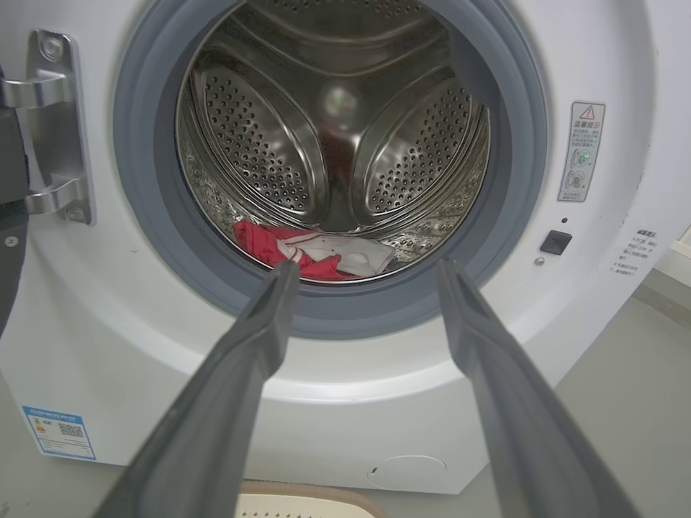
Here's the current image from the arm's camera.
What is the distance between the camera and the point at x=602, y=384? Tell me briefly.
866mm from the camera.

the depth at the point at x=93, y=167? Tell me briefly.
Around 283mm.

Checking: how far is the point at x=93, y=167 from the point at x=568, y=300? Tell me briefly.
The distance is about 429mm.

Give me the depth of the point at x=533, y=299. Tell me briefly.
I'd say 346mm.

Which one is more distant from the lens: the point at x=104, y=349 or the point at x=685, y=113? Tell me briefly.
My answer is the point at x=104, y=349.

